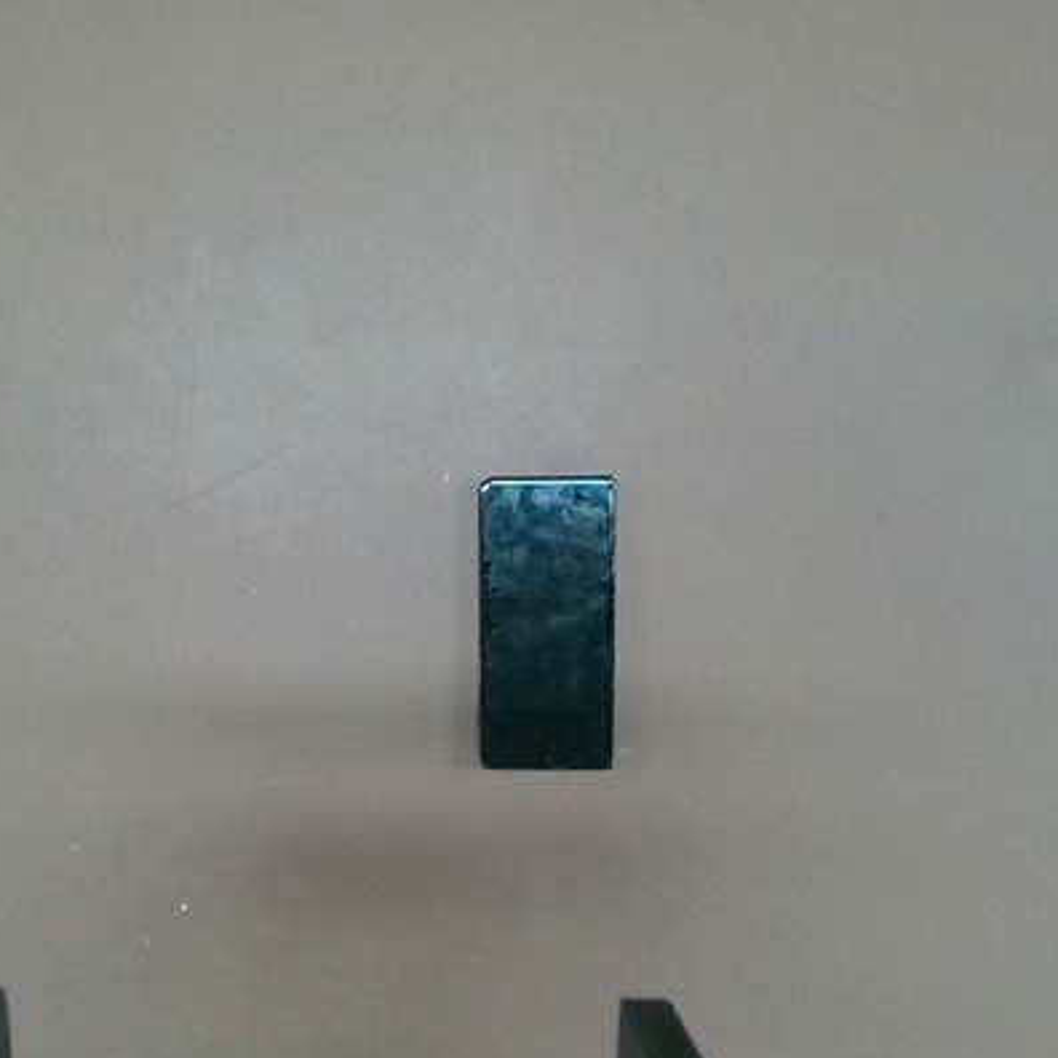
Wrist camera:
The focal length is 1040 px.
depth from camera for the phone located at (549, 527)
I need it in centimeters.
54.4 centimeters
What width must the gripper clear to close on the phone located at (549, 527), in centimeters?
7.1 centimeters
